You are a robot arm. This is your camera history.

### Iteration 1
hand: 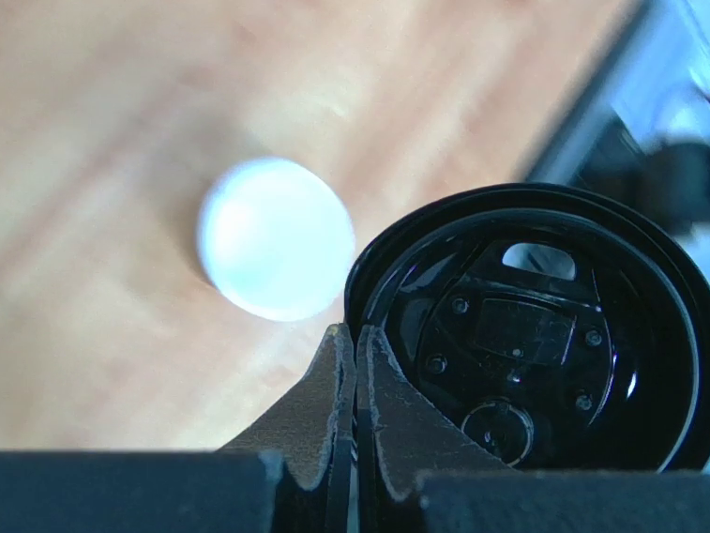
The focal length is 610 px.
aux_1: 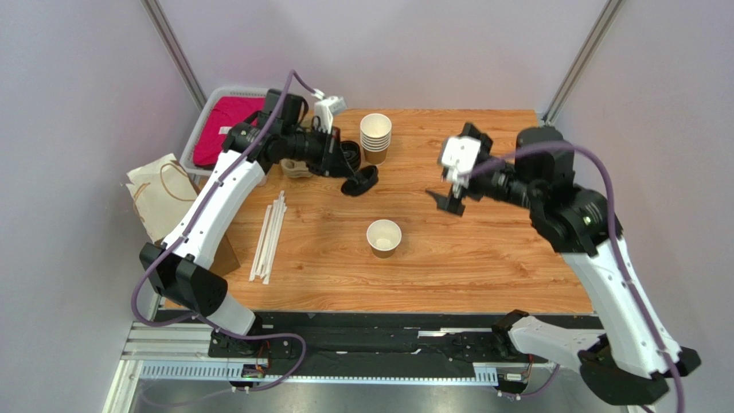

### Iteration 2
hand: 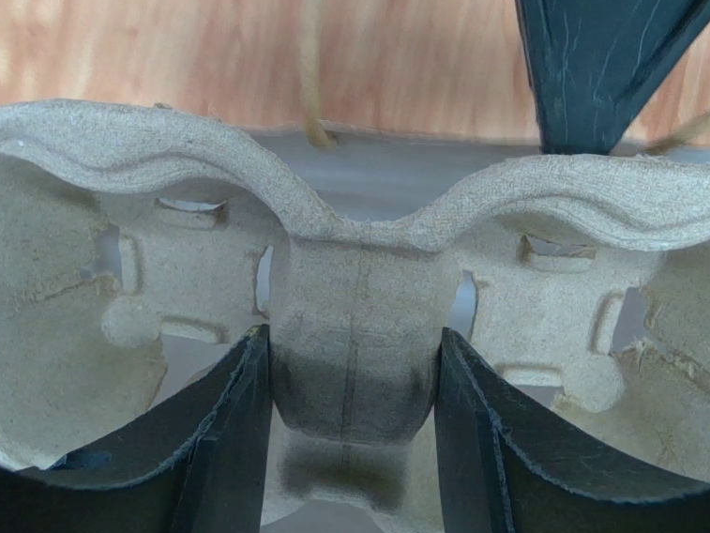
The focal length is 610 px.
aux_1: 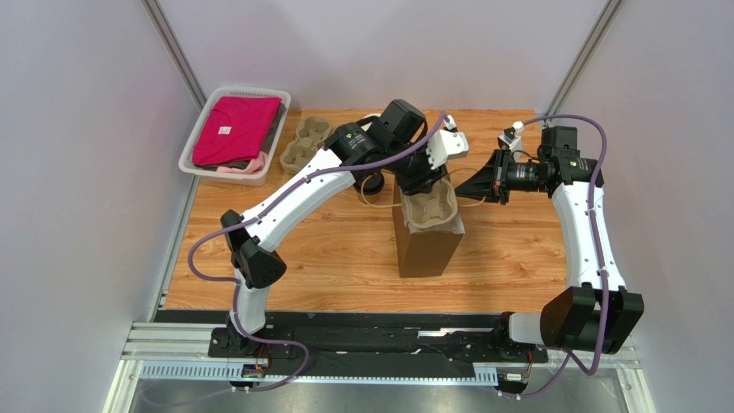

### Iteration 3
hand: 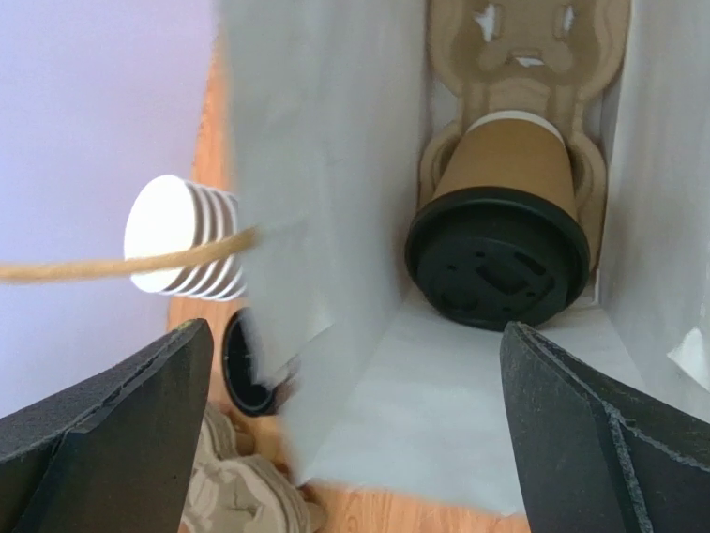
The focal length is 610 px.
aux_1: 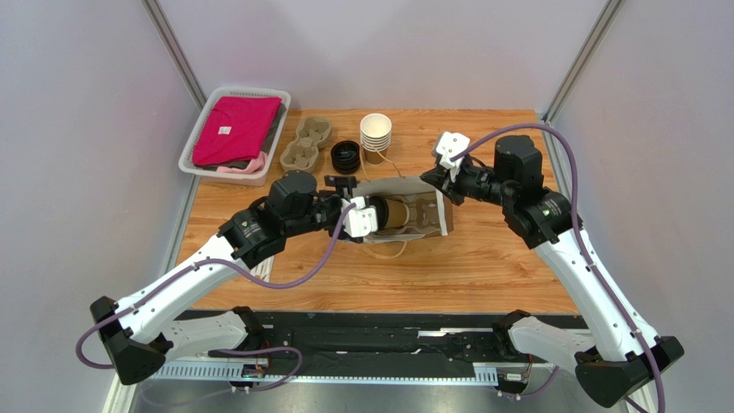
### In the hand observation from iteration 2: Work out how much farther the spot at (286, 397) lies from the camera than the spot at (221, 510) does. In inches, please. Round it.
2 inches

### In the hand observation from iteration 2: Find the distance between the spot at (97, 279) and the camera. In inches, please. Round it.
7 inches

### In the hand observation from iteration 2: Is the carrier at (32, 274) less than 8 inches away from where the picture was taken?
yes

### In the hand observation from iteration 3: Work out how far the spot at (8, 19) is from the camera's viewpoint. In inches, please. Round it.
23 inches

